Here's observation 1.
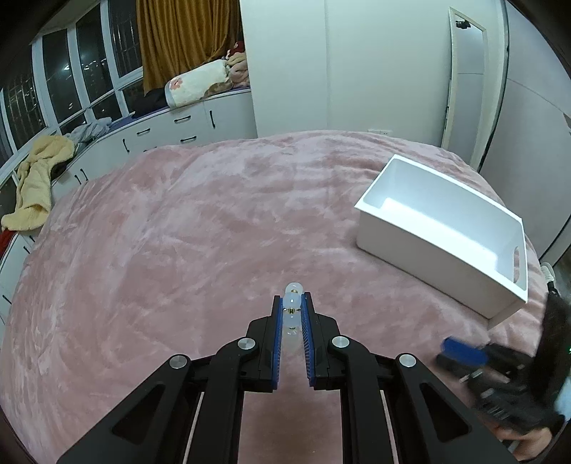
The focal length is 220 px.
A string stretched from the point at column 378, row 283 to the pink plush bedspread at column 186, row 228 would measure 0.34 m.
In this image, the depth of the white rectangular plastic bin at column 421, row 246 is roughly 0.25 m.
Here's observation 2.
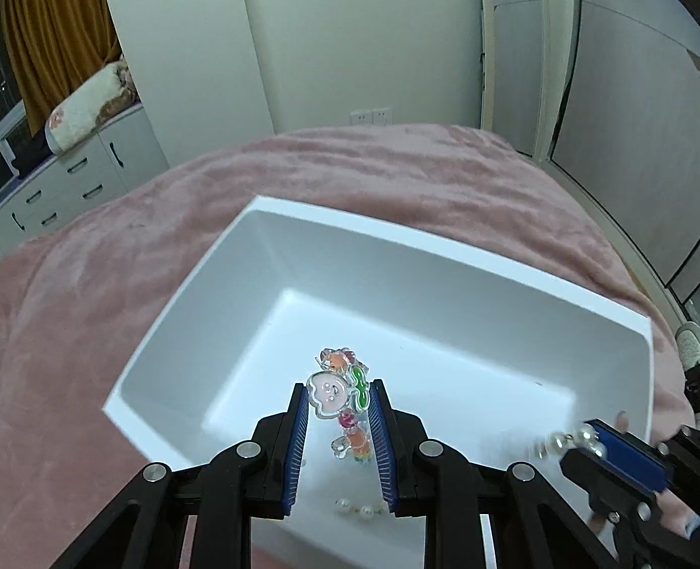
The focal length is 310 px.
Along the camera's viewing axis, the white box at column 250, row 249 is 0.23 m out.
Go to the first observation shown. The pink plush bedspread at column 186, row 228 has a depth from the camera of 0.38 m.
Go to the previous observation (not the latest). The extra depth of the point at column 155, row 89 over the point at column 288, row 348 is 1.04 m.
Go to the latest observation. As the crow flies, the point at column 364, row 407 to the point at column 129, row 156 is 1.49 m.
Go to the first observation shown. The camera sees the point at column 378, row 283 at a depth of 0.30 m.
